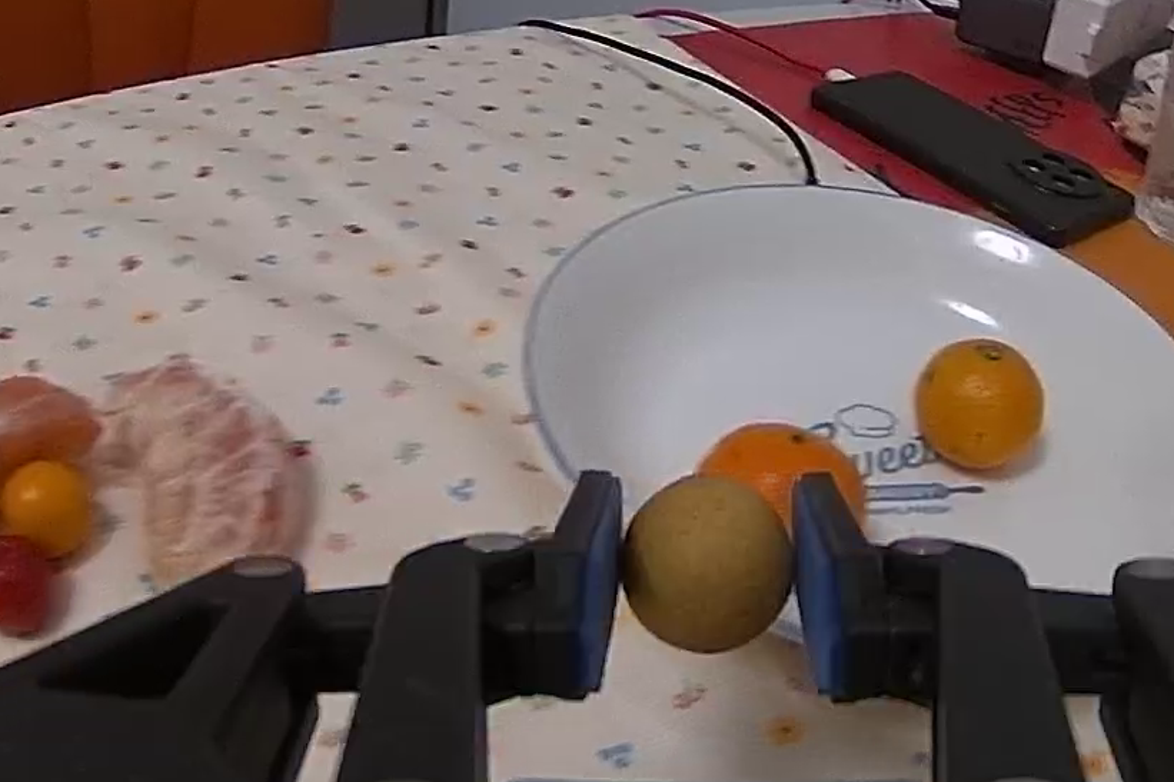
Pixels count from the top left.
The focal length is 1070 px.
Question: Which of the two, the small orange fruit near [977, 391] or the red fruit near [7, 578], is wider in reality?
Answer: the small orange fruit

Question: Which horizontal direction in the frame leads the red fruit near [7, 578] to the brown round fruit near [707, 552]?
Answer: right

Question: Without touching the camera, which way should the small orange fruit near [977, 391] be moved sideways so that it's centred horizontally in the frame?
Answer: left

